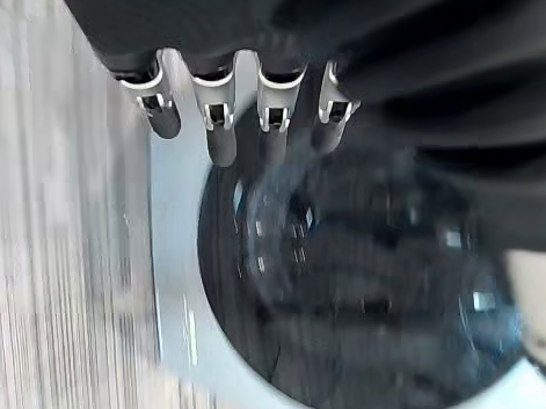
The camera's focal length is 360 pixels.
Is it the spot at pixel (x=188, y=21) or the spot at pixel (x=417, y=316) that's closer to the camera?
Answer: the spot at pixel (x=188, y=21)
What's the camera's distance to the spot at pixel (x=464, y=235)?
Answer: 13.7 inches
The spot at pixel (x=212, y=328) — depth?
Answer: 21.8 inches
